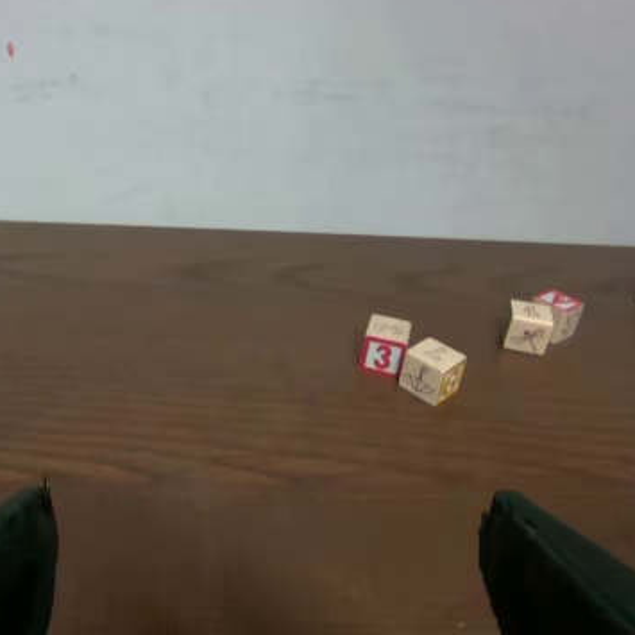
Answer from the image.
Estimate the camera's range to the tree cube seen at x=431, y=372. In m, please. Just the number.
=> 0.379
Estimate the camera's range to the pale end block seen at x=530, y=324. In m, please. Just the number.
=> 0.432
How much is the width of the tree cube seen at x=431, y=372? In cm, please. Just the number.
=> 3.8
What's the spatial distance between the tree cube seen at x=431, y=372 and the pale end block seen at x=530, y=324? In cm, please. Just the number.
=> 10.8
